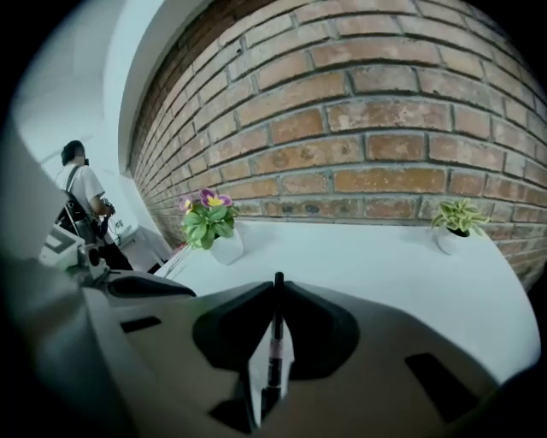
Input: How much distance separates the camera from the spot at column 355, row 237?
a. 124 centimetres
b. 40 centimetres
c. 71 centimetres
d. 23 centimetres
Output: d
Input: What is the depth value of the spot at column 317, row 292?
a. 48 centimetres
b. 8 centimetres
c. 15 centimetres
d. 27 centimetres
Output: b
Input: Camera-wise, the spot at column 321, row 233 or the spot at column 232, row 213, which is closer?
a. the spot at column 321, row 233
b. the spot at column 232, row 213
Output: b
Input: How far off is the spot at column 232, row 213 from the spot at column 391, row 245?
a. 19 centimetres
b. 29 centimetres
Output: b
